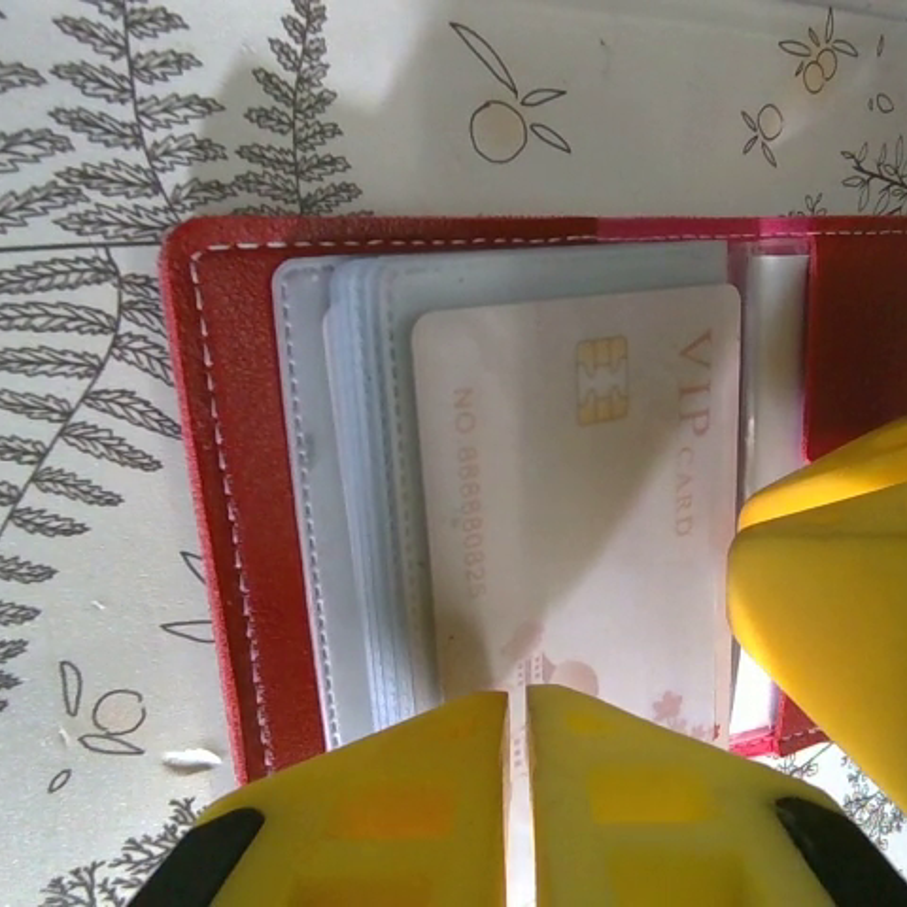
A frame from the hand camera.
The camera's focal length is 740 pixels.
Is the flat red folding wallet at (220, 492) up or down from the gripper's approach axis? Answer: Go up.
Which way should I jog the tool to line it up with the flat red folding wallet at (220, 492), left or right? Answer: My answer: left.
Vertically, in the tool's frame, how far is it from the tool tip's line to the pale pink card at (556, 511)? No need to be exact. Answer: Should be 23 mm up.
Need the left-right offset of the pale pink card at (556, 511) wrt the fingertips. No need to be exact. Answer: Roughly 5 mm to the right.
